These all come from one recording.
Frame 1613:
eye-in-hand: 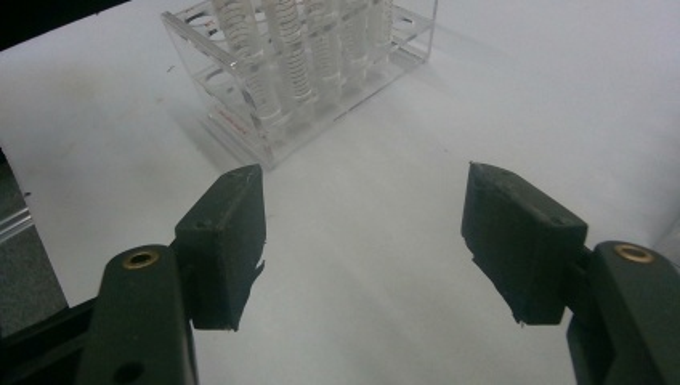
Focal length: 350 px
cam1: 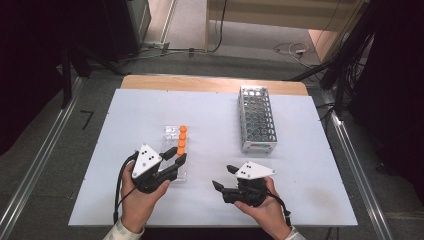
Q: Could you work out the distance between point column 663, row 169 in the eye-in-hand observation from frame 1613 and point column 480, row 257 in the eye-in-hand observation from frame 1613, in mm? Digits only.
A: 180
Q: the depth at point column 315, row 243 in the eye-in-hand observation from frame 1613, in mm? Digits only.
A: 187
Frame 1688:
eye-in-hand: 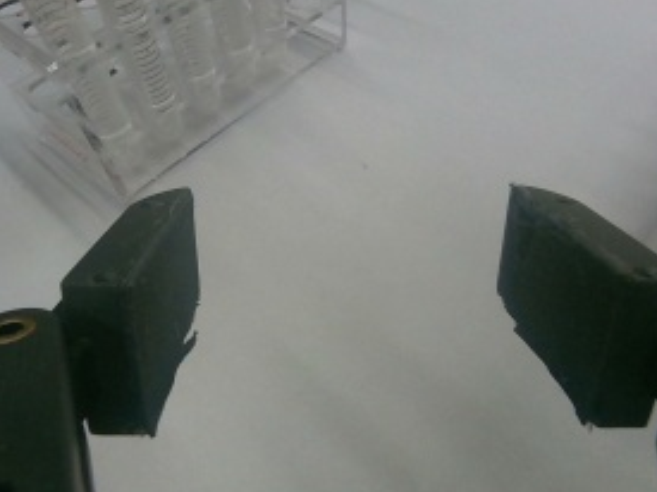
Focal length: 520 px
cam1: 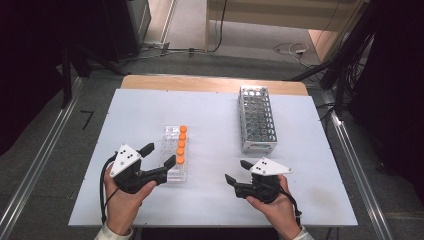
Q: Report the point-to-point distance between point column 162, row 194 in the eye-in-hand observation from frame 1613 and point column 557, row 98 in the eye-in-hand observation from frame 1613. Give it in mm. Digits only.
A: 267
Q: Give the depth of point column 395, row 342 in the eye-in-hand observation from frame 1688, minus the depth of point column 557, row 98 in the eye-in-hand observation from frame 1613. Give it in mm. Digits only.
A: -49
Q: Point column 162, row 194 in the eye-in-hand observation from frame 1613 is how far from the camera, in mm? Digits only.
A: 214
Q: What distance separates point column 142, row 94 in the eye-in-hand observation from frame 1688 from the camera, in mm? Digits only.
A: 212
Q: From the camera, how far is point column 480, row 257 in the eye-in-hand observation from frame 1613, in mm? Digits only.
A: 94
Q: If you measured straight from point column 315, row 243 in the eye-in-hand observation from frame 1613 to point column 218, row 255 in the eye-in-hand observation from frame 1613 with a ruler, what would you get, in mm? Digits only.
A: 117
